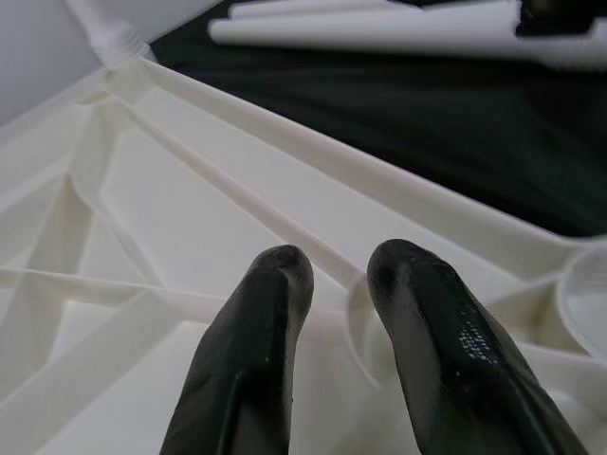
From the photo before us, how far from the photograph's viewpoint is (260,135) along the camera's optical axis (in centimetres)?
22.8

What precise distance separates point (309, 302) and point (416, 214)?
77 millimetres

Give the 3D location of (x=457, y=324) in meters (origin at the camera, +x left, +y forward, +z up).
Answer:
(-0.025, 0.063, -0.016)

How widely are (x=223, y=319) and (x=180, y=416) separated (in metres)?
0.016

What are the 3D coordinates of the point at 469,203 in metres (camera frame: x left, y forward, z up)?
(-0.060, 0.143, 0.009)

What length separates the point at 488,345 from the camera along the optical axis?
6.0 centimetres

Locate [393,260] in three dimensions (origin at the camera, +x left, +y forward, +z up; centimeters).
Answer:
(-1.9, 8.7, -0.8)

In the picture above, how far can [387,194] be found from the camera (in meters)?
0.168

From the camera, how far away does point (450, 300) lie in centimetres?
6.7

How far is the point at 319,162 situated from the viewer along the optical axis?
196mm

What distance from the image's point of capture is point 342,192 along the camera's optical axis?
0.593 feet

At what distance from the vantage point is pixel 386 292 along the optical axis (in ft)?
0.294

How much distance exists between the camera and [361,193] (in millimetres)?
177

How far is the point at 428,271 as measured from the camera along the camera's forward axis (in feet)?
0.246
